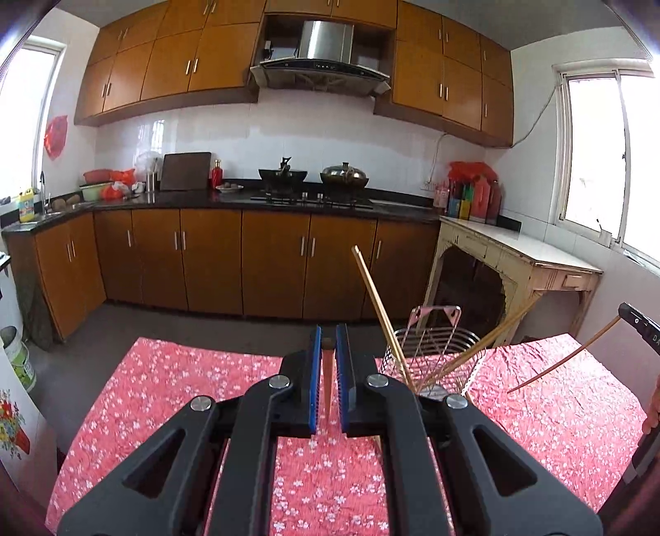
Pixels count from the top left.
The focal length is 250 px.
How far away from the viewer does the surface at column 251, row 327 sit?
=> ~1.50 m
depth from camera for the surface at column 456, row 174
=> ~1.78 m
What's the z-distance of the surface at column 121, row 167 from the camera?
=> ~1.52 m
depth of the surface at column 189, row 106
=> ~1.45 m
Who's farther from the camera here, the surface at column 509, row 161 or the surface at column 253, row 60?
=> the surface at column 509, row 161
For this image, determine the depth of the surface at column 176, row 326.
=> ~1.36 m
